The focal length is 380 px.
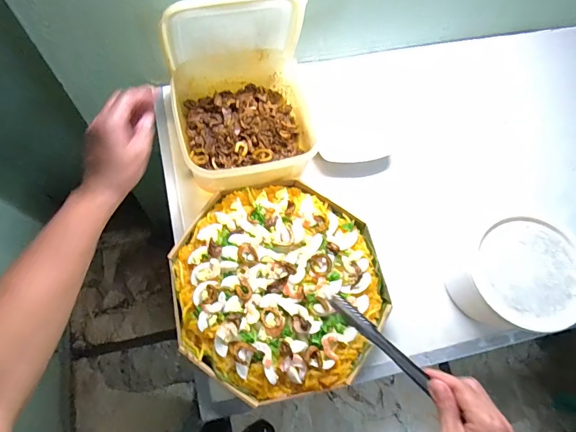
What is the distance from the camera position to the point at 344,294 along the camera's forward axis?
0.550 metres

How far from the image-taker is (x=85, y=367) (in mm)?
1138

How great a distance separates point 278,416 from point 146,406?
41.7 cm

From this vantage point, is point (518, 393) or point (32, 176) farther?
point (518, 393)

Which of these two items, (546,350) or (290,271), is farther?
(546,350)

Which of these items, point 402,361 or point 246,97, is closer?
point 402,361

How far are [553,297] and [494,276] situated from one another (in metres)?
0.072

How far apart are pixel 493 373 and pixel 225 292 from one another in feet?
3.536

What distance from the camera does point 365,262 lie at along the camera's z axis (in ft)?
1.869

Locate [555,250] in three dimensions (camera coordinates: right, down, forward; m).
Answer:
(0.374, 0.048, 0.562)

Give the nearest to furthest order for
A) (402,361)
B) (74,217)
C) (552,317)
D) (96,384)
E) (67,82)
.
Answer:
(74,217), (402,361), (552,317), (67,82), (96,384)

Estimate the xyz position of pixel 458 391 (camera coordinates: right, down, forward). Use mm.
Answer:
(166, 172, 389)

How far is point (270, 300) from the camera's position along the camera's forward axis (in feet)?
1.754

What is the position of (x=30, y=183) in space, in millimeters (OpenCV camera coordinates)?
(-716, -89, 1006)

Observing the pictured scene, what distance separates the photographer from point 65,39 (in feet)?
1.795

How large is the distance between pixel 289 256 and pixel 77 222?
0.292 meters

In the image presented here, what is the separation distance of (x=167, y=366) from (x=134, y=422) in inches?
7.13

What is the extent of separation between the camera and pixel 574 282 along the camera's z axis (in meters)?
0.541

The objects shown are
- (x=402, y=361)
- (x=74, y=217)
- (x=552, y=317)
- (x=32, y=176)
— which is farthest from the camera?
(x=32, y=176)

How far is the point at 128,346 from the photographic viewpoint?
3.913 feet

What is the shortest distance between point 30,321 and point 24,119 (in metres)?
0.827

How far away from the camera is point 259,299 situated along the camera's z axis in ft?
1.742

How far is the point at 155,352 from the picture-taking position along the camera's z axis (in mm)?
1218
